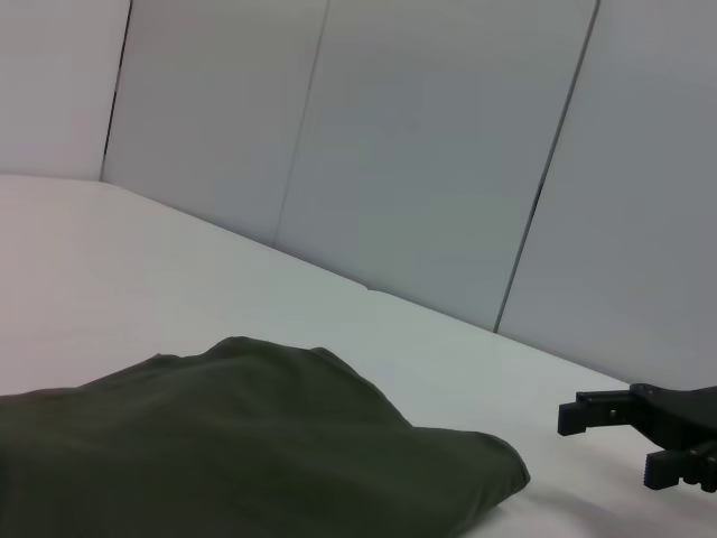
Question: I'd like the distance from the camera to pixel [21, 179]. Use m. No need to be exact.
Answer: 1.05 meters

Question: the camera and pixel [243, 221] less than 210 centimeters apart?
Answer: Yes

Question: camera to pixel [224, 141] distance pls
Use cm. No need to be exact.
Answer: 109 centimeters

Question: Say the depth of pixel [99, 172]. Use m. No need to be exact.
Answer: 1.20 meters

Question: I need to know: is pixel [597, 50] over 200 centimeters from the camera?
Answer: No

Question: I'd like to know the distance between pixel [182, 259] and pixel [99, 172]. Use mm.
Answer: 451 millimeters

